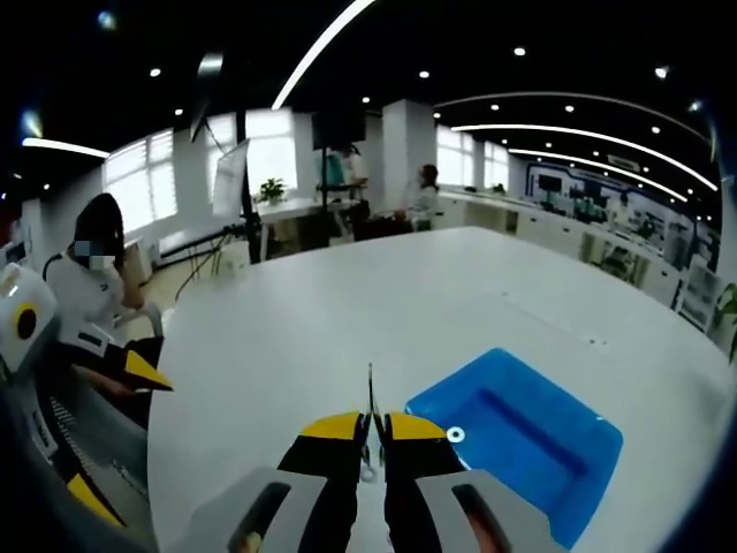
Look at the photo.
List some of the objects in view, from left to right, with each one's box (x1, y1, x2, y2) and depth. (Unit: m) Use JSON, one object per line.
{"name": "green potted plant", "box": [259, 179, 286, 204], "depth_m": 2.632}
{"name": "black monitor", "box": [312, 104, 366, 150], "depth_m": 1.450}
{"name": "small white ring", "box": [360, 465, 378, 484], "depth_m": 0.155}
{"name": "small white ring", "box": [447, 426, 465, 444], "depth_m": 0.183}
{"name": "black monitor", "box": [538, 175, 562, 192], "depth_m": 3.696}

